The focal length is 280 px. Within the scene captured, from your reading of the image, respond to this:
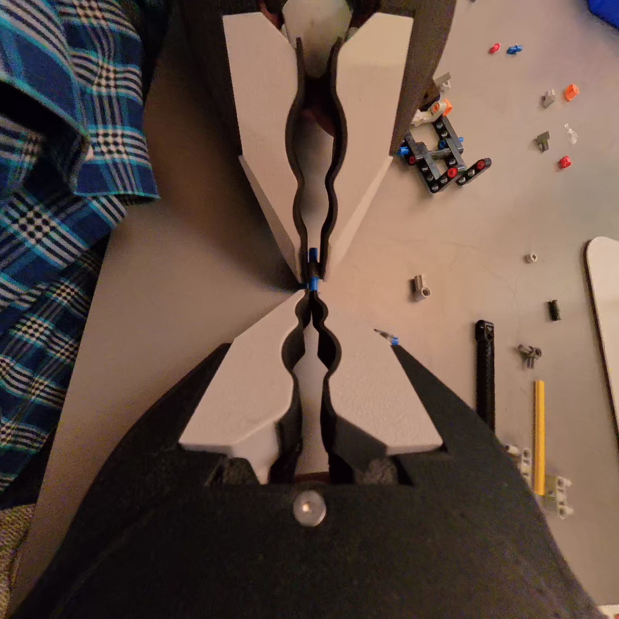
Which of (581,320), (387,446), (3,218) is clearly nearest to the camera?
(387,446)

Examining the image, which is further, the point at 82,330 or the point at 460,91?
the point at 460,91

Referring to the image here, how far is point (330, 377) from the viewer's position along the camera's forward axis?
8.1cm

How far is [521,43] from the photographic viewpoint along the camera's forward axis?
0.295 metres

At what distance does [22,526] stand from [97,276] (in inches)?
33.53

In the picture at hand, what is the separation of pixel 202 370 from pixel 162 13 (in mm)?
226

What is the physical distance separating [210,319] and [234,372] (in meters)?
0.065

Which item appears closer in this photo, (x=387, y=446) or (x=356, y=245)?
(x=387, y=446)

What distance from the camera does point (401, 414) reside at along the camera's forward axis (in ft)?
0.230

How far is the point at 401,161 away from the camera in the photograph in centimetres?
20.5

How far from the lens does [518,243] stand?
22.2cm

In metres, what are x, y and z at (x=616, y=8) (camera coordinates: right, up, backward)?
(0.387, 0.379, -0.356)

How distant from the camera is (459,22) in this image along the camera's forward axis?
269mm

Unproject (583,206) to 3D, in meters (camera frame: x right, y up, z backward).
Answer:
(0.258, 0.097, -0.261)

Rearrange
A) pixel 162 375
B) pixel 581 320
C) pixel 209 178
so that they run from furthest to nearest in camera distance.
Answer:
pixel 581 320 → pixel 209 178 → pixel 162 375

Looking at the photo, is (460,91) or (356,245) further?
(460,91)

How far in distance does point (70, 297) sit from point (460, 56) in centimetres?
35.8

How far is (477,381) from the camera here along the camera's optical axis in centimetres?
17.8

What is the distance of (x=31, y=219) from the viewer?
0.086 meters

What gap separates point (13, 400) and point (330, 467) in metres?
0.146

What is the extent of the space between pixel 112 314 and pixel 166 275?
0.095 ft

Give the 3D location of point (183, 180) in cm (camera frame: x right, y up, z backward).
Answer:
(-6.8, 6.9, -15.3)

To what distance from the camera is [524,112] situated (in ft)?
0.877
